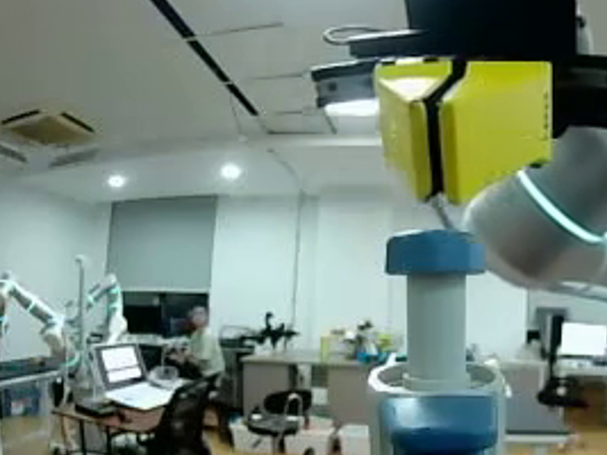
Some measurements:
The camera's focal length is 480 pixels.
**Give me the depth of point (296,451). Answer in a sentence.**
The range from the camera to point (296,451) is 352.2 cm.

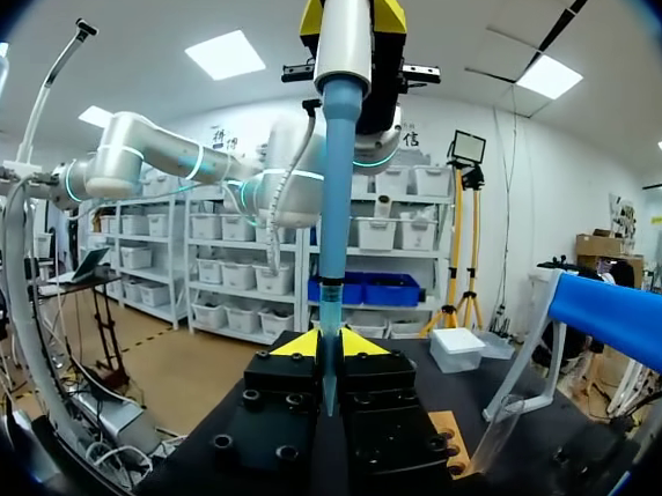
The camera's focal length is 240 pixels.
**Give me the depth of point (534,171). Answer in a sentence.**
The range from the camera to point (534,171) is 200.6 cm.

